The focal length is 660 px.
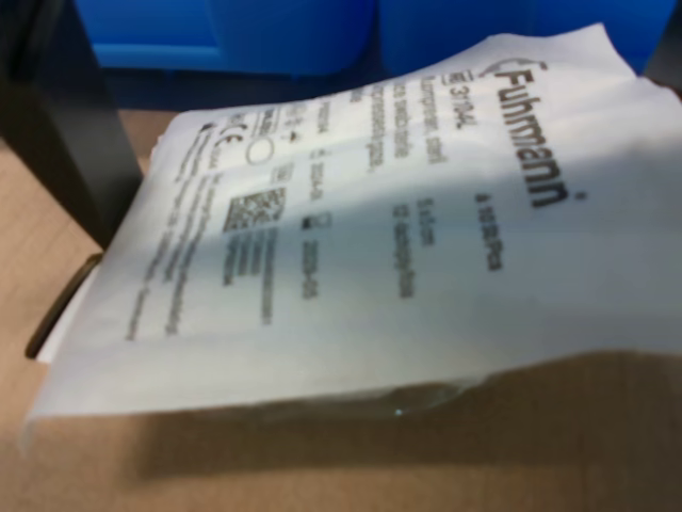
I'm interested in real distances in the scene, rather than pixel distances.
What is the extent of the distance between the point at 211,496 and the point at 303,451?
14 millimetres

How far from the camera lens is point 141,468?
0.097m

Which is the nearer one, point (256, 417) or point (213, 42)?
point (256, 417)

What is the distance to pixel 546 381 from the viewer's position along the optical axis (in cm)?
10.3

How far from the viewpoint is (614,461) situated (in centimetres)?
9.3

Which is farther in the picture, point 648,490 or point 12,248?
point 12,248

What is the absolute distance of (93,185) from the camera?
0.099m

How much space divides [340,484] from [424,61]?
0.297ft

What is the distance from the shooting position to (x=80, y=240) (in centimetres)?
13.7

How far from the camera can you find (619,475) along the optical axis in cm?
9.1

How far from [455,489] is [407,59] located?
91 mm

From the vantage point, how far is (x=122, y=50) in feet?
0.521

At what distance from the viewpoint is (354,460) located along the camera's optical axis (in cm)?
9.6

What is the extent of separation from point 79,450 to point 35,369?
0.067 feet

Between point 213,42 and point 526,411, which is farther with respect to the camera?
point 213,42

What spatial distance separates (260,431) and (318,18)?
0.089m

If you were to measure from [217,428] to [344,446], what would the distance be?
0.78 inches

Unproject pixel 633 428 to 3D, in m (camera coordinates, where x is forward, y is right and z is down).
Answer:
(0.097, 0.042, 0.025)

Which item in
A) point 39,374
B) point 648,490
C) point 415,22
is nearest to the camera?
point 648,490

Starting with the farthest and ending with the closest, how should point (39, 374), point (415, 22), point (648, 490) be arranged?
point (415, 22)
point (39, 374)
point (648, 490)

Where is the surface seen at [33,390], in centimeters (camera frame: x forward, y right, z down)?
(11.0, -5.1, 2.3)

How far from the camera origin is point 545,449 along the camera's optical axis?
0.095 metres

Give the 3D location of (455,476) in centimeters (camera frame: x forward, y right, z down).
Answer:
(9.3, 1.6, 3.1)
